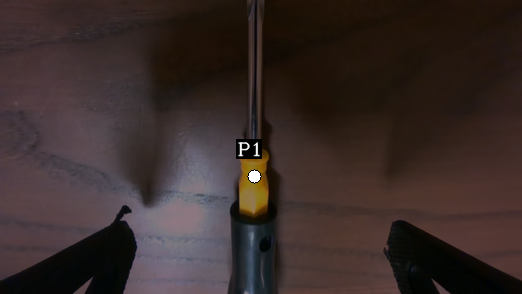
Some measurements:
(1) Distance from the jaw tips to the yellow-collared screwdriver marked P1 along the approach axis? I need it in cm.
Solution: 0.7 centimeters
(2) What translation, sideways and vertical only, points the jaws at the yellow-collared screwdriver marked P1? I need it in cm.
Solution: left 0.1 centimeters, up 2.4 centimeters
